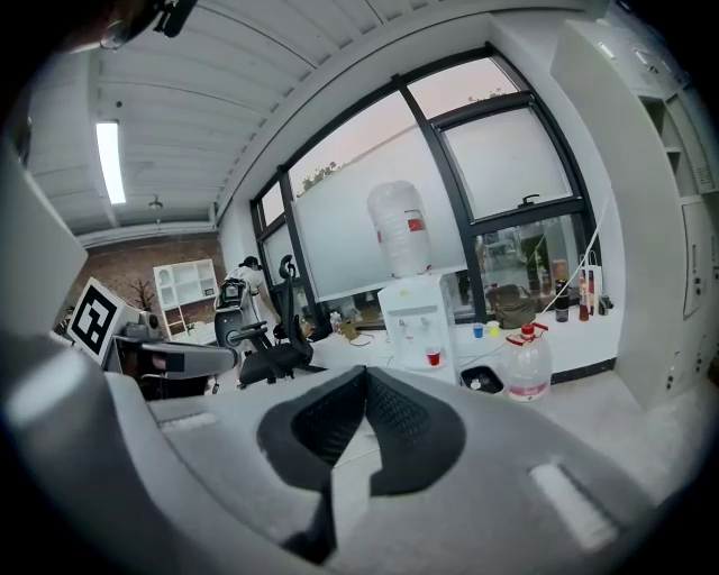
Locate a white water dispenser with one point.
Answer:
(413,319)

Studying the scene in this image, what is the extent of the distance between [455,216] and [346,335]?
1.34 m

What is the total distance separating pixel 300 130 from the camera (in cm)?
143.3

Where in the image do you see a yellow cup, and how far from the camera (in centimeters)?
[493,328], 86.5 centimeters

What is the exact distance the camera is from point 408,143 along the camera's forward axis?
1.13 metres

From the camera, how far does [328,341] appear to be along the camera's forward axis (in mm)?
1627

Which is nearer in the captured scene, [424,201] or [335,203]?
[424,201]

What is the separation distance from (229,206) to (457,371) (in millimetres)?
3695

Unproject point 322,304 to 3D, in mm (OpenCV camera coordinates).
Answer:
(-477, 248, 2006)

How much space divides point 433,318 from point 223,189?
11.568 feet

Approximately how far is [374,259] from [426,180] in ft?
2.57

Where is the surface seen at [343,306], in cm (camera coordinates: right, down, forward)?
(-21.3, 24.0, 185.7)

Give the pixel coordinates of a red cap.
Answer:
(528, 330)

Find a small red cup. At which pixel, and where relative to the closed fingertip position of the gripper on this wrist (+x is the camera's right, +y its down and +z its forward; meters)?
(435,356), offset (0.341, 0.278, 0.600)

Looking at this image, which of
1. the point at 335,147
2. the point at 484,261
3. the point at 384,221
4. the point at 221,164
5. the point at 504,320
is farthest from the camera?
the point at 221,164

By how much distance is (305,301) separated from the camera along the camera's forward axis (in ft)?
7.32

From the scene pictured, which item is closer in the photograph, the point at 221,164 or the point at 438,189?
the point at 438,189

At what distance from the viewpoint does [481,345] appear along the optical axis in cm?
86.6

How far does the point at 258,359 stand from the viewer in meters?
1.12

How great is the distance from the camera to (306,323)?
2000mm

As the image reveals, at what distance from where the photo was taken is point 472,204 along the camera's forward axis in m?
1.00
